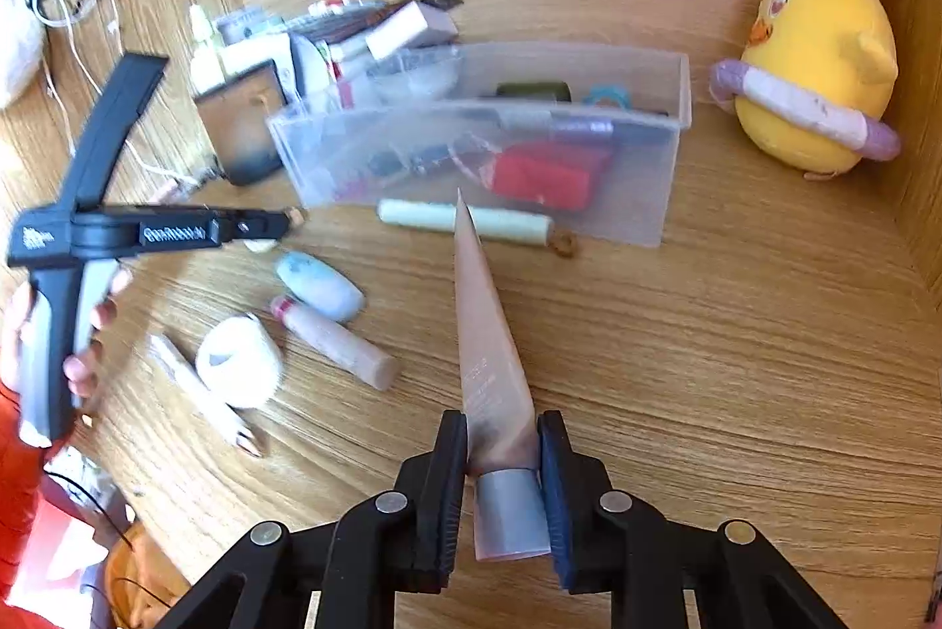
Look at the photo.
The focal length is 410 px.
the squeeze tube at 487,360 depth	13 cm
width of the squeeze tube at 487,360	2 cm
